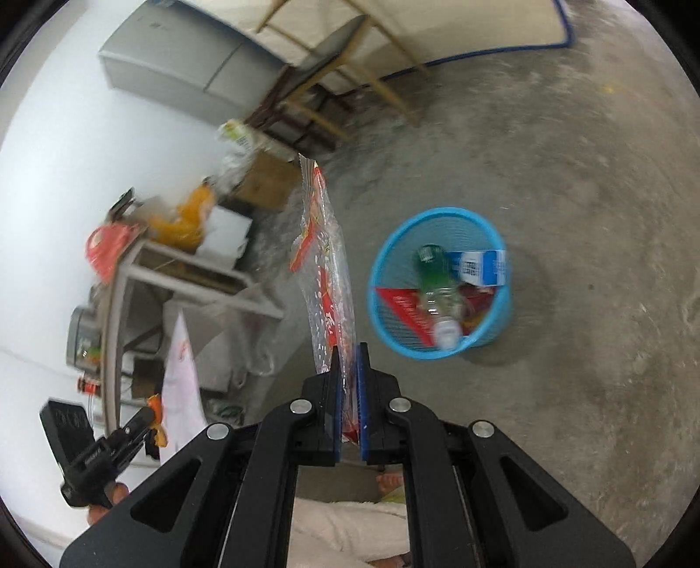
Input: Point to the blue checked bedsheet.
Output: Blue checked bedsheet not visible.
Input: Which of the two, the green bottle or the surface at (x=275, y=311), is further from the camera?
Output: The surface at (x=275, y=311).
